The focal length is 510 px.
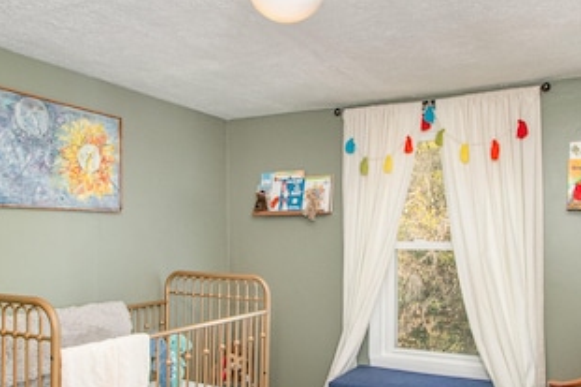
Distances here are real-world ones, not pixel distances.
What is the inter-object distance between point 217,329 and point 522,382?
177 centimetres

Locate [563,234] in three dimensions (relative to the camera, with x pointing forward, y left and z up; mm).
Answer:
(2815, -1571, -240)

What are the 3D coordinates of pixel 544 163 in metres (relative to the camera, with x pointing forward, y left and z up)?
(2.89, -1.48, 0.17)

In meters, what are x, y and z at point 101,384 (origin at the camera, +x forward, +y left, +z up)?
(2.04, 0.75, -0.77)

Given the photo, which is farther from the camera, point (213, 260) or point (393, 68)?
point (213, 260)

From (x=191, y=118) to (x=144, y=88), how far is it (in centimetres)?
52

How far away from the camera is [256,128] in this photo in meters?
3.95

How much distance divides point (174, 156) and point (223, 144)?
1.80ft

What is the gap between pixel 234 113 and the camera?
12.7 feet

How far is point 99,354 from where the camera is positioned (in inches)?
80.6

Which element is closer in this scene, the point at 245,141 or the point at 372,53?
the point at 372,53

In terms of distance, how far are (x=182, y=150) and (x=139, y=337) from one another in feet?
5.65

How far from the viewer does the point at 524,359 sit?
275 cm

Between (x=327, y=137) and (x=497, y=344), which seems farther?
(x=327, y=137)

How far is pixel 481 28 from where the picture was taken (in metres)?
2.20

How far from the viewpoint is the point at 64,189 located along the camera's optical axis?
9.26ft

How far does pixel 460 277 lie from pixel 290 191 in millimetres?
1363

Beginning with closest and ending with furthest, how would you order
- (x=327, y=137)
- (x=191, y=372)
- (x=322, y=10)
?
1. (x=322, y=10)
2. (x=191, y=372)
3. (x=327, y=137)

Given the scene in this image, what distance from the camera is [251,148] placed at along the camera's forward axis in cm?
396

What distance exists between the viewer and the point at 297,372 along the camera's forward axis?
3628 millimetres

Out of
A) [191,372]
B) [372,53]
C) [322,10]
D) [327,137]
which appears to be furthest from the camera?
[327,137]

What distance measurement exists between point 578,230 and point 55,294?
2.91m

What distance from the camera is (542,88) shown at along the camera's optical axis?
2899 mm
